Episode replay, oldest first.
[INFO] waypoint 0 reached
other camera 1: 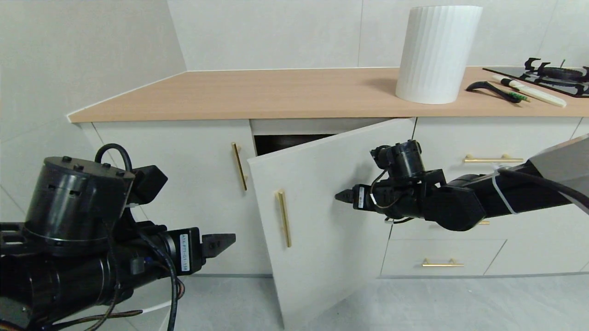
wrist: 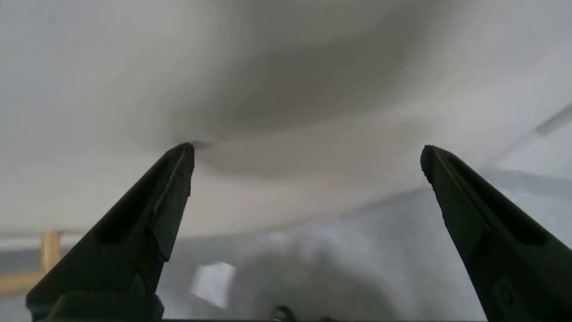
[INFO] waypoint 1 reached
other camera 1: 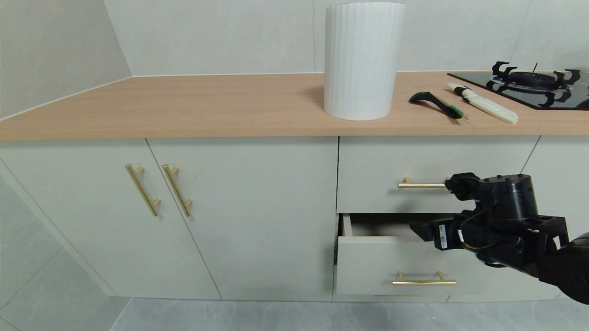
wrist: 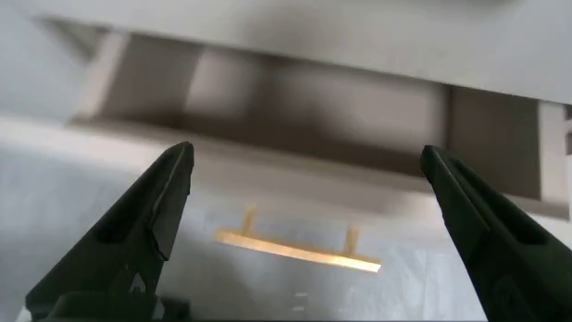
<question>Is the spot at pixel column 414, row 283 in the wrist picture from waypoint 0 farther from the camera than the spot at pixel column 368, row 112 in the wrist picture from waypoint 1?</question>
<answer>Yes.</answer>
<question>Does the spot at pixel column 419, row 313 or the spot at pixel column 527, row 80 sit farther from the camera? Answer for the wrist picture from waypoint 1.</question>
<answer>The spot at pixel column 419, row 313.</answer>
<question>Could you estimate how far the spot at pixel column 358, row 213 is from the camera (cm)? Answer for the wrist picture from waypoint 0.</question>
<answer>67.9 cm.</answer>
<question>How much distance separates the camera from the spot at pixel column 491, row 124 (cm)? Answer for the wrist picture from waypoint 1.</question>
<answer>27.1 cm.</answer>
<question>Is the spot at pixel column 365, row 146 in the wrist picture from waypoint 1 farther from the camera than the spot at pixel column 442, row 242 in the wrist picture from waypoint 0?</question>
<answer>No.</answer>
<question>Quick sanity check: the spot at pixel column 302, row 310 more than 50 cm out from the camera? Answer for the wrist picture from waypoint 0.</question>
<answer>Yes.</answer>
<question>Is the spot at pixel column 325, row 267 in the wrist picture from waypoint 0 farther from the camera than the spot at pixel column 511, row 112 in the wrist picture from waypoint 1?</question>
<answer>Yes.</answer>
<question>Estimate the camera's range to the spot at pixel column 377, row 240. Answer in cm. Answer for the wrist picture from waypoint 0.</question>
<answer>65.4 cm.</answer>
